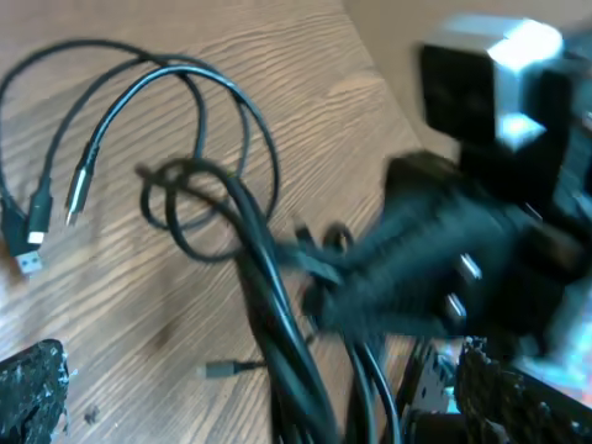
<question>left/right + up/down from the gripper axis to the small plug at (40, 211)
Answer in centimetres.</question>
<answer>Left 13.8 cm and down 2.8 cm.</answer>
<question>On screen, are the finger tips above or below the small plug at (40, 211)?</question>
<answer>Below.</answer>
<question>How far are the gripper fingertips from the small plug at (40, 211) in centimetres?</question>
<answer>20.5 cm.</answer>
